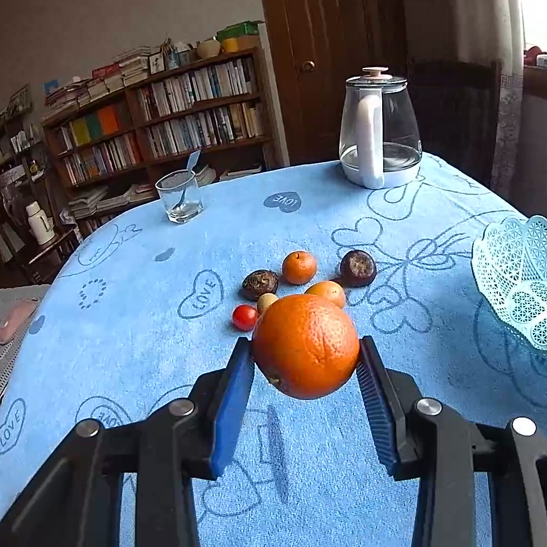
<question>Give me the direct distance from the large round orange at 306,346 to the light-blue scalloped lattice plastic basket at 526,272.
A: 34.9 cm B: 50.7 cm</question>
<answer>A</answer>
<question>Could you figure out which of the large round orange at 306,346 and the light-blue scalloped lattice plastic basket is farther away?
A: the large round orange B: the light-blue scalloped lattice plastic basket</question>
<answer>B</answer>
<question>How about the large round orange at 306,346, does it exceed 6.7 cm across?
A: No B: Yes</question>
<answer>A</answer>
